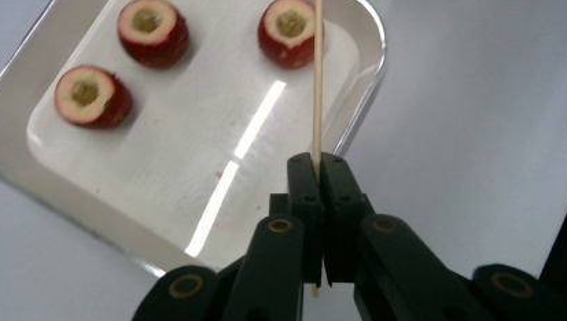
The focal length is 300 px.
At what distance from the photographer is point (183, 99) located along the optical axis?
0.15 meters

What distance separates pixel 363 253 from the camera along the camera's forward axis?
0.07 metres

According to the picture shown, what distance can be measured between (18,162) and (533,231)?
24.4cm

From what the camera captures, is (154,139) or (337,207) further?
(154,139)

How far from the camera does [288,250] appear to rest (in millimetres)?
63

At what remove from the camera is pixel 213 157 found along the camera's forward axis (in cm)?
14.4

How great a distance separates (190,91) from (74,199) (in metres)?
0.07

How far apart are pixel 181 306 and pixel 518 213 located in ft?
0.51

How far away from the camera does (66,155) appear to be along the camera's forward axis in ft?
0.48

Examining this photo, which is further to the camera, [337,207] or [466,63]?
[466,63]

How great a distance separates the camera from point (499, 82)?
0.15m

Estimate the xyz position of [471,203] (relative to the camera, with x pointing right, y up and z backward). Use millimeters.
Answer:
(90, -21, -142)

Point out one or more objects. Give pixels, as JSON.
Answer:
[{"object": "thin wooden skewer", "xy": [317, 78]}]

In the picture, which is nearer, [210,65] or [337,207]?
[337,207]

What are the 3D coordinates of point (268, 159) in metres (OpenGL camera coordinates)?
(-0.007, 0.000, -0.144)

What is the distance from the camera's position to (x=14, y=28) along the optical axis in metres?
0.16

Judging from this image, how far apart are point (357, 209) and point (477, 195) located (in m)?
0.10

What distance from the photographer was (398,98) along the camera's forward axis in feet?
0.49
